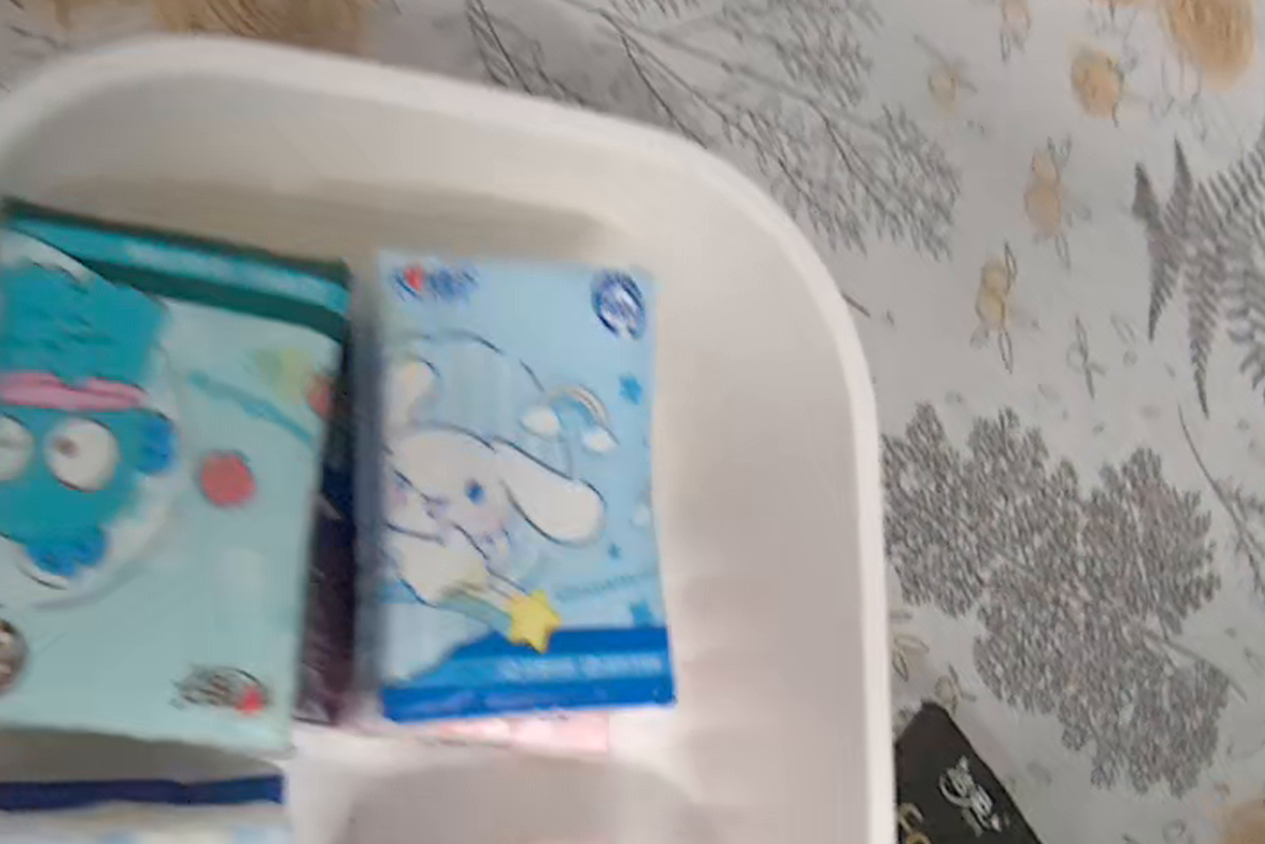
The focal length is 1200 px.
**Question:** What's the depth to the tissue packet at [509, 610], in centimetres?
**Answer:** 19.4 centimetres

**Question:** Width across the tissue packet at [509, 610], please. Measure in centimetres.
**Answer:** 4.8 centimetres

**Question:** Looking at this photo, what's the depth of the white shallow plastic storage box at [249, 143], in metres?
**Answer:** 0.195 metres

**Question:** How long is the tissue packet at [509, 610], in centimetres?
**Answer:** 7.0 centimetres

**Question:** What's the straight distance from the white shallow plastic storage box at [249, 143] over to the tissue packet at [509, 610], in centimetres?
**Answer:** 8.3 centimetres

